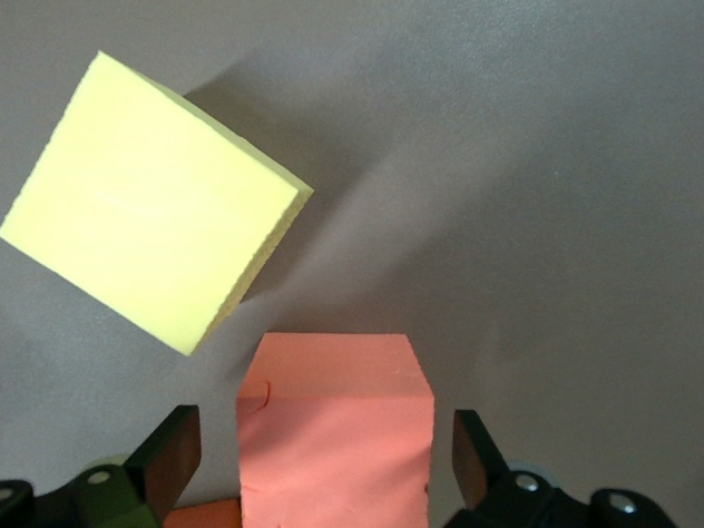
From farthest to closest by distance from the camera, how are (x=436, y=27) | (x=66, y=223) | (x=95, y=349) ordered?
1. (x=95, y=349)
2. (x=436, y=27)
3. (x=66, y=223)

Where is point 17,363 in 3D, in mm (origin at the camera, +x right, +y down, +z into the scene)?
(-149, 44, 190)

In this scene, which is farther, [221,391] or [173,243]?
[221,391]

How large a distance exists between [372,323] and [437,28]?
0.401ft

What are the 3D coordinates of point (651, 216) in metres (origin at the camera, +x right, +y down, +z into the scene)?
(0.128, -0.020, 0.183)

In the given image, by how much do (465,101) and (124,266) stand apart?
0.138 metres

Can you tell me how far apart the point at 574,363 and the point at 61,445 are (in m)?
0.239

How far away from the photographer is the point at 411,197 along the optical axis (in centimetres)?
18.0

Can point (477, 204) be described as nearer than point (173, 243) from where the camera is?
No

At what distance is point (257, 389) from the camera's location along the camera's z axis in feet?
0.453

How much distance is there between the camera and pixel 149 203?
0.121 metres

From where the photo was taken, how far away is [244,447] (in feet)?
0.443

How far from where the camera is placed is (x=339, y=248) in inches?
7.21

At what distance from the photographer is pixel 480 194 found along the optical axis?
0.180 metres

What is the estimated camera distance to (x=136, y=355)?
0.191 meters

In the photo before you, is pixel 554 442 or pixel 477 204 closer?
pixel 477 204

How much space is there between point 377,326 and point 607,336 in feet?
0.344

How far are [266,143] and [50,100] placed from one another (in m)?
0.086

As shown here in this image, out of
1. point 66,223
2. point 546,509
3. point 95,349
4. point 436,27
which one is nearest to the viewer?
point 546,509

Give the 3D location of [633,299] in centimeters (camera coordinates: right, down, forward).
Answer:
(12.5, 1.6, 19.0)

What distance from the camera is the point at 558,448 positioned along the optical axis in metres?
0.203

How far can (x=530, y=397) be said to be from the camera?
0.649 feet

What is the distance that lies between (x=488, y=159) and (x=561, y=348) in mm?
91
